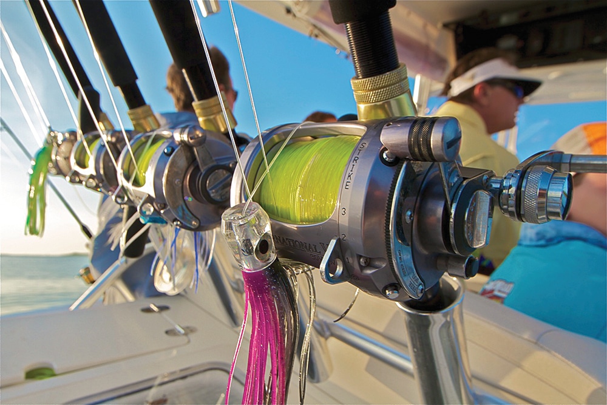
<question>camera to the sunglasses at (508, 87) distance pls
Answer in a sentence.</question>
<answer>The camera is 1521 millimetres from the sunglasses at (508, 87).</answer>
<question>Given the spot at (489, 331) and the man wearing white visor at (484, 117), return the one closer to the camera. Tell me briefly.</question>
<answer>Going with the spot at (489, 331).</answer>
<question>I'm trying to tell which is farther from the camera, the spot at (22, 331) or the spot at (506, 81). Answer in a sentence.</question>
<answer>The spot at (506, 81) is farther.</answer>
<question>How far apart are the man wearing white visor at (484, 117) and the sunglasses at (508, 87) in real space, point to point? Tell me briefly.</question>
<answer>Straight line: 123 millimetres.</answer>
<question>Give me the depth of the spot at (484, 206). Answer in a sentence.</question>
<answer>Its depth is about 429 millimetres.</answer>
